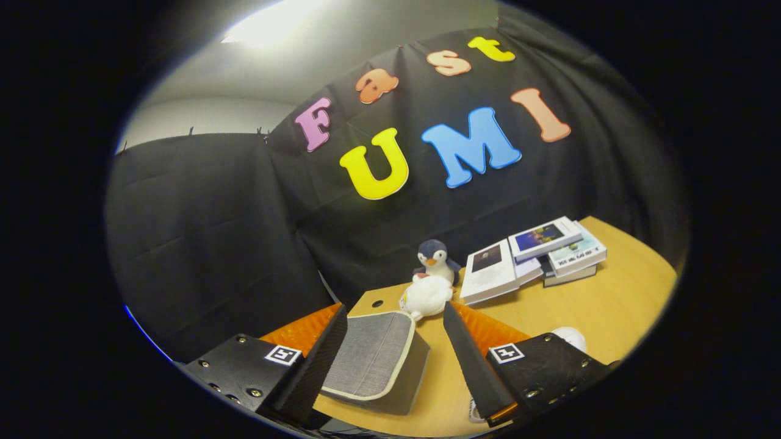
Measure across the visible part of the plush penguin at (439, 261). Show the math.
Real size ≈ 13.9 cm
Opposite edges: (418, 259), (458, 264)
Size in pixels = √((458 - 418)² + (264 - 259)²) = 40 px
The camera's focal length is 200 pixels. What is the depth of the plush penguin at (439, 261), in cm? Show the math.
Distance = focal length × real size / size in pixels = 200 × 13.9 / 40 = 69.5 cm
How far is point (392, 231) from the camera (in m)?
0.961
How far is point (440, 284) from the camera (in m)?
0.579
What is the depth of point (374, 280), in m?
1.084
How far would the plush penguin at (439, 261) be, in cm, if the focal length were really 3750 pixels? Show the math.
Distance = focal length × real size / size in pixels = 3750 × 13.9 / 40 = 1303.1 cm
